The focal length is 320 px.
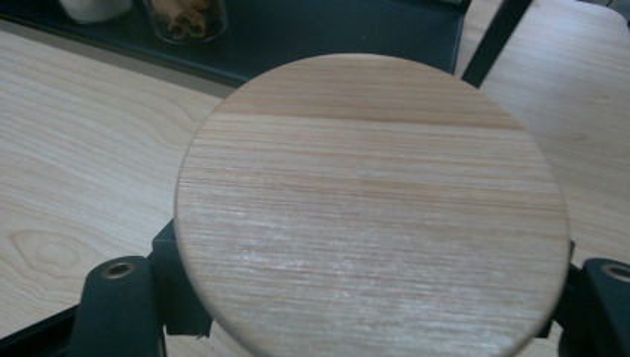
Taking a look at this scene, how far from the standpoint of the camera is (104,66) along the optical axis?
27.4 cm

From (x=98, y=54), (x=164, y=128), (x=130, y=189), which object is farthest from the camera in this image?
(x=98, y=54)

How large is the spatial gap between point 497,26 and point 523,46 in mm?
215

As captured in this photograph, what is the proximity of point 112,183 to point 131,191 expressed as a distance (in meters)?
0.015

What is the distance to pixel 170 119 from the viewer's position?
0.242 m

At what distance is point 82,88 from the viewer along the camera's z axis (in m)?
0.258

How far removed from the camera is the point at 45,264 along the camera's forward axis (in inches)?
6.99

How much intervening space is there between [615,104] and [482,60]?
0.674 feet

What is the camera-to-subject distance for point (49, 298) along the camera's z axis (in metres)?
0.168

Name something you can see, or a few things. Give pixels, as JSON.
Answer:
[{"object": "round wooden lid", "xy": [372, 201]}]

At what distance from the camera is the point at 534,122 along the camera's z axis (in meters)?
0.259

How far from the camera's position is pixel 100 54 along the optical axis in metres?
0.284

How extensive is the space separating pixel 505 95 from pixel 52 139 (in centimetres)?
35.7

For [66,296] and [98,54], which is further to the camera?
[98,54]

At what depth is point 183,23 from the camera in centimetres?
26.2

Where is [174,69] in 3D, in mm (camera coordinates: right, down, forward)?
(-119, -92, 273)

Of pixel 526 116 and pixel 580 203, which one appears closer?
pixel 580 203

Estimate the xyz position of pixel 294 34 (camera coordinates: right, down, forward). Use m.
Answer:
(-0.018, -0.129, 0.290)
